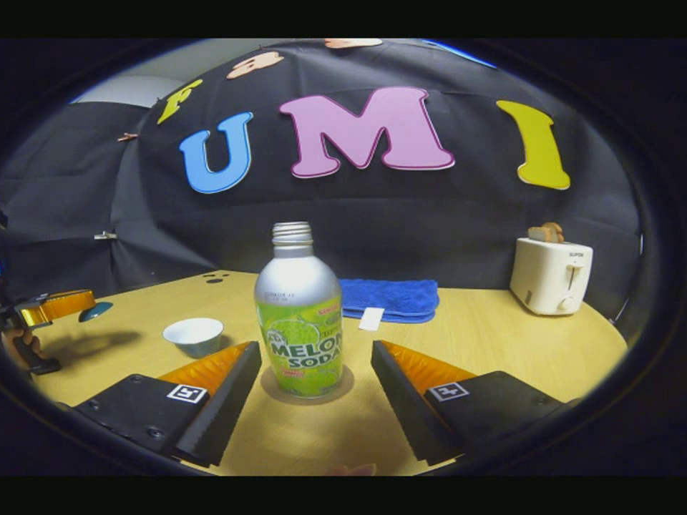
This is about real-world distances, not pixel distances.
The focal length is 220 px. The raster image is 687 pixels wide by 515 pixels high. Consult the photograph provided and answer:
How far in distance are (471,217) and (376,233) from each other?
23.3 centimetres

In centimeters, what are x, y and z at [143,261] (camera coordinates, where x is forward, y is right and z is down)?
(52.3, -71.9, -0.6)

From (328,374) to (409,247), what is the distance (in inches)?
15.14

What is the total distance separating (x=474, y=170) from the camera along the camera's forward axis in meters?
0.37

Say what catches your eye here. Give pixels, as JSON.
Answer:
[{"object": "water bottle", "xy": [299, 315]}]

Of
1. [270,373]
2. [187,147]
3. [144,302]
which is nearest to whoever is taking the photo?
[270,373]

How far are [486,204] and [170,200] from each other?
923mm

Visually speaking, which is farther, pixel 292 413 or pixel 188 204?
pixel 188 204

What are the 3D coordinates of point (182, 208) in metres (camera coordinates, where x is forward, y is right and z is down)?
(0.568, -0.541, -0.210)

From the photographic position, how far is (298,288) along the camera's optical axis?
0.420 ft

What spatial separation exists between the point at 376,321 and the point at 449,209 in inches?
12.25

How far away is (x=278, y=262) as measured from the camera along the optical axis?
5.35 inches

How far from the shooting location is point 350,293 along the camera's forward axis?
412 mm

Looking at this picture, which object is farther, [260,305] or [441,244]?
[441,244]

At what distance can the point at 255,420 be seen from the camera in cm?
12.2

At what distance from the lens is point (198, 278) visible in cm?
59.2

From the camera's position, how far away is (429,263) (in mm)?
479

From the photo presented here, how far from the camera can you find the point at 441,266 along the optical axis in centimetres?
47.3
